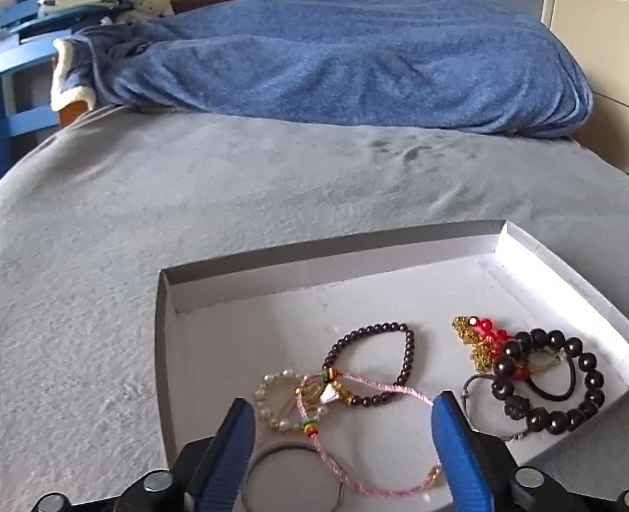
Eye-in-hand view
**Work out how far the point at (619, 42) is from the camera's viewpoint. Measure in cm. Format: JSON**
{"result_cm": 107.6}

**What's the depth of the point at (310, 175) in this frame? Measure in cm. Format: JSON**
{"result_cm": 48.0}

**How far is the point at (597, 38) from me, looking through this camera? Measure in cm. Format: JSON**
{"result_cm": 120.1}

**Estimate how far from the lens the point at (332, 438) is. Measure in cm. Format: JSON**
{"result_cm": 17.9}

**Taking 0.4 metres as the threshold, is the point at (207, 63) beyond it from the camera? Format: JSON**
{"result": true}

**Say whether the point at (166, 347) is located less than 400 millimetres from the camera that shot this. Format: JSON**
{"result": true}

